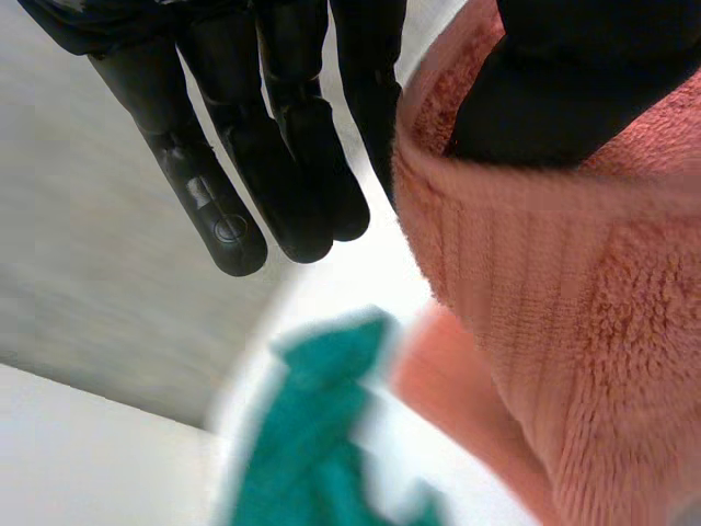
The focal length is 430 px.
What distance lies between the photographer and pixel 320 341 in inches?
16.99

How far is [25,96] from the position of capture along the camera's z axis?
1.819 ft

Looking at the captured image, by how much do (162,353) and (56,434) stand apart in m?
0.18

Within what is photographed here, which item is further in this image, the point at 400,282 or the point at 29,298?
the point at 29,298

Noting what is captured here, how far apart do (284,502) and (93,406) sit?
0.46 metres

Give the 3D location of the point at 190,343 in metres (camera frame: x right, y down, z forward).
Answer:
(-0.266, 0.127, 0.707)

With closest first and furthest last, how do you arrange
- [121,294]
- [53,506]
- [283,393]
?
[283,393], [53,506], [121,294]

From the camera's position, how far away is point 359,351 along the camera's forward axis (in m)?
0.39

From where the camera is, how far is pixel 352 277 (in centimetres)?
51.9

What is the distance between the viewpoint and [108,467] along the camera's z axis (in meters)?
0.54

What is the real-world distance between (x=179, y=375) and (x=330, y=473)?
485mm

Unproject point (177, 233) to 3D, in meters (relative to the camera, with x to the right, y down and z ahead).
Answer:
(-0.268, -0.051, 0.662)

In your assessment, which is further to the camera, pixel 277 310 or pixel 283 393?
pixel 277 310

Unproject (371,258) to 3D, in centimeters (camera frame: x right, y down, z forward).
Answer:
(2.4, -1.0, 50.2)

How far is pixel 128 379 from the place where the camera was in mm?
683

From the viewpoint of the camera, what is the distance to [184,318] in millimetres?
695

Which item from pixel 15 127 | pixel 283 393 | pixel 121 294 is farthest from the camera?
pixel 121 294

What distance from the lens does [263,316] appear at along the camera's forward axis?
72.9 centimetres

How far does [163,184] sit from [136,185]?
0.04 metres

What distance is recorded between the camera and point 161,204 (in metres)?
0.64

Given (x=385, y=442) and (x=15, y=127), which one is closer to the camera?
(x=385, y=442)

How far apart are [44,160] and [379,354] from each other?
0.53m

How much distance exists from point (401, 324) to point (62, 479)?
43.8cm
